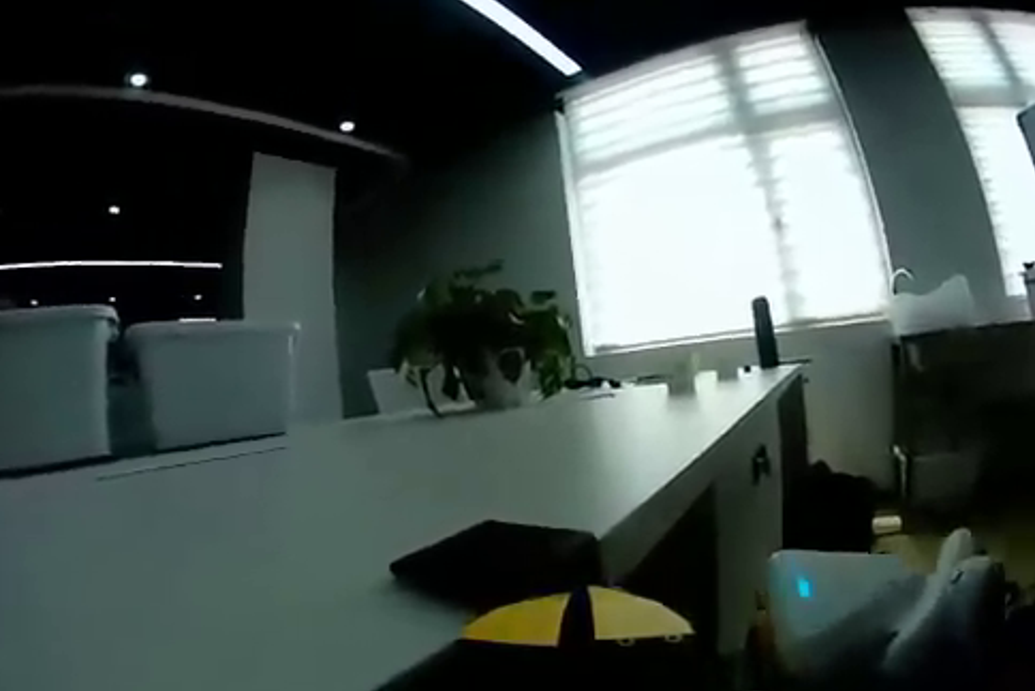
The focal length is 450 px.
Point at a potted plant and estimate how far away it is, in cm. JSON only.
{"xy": [477, 332], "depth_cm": 94.5}
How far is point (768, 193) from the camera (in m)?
2.056
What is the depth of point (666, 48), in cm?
223.0
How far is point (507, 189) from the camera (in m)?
2.887
